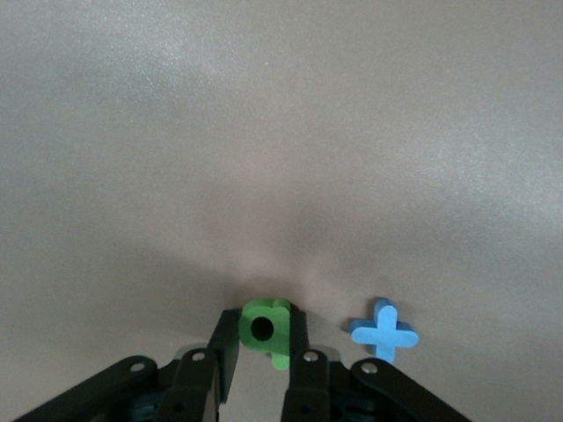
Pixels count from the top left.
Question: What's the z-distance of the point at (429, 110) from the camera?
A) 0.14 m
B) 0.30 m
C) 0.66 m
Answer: A

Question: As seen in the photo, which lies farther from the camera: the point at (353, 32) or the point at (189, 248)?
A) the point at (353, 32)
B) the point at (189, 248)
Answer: B

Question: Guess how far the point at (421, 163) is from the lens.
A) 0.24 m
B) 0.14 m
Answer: B

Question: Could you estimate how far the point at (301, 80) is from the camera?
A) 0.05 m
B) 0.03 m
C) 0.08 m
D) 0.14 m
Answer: D

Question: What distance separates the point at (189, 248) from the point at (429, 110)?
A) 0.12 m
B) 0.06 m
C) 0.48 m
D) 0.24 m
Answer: A

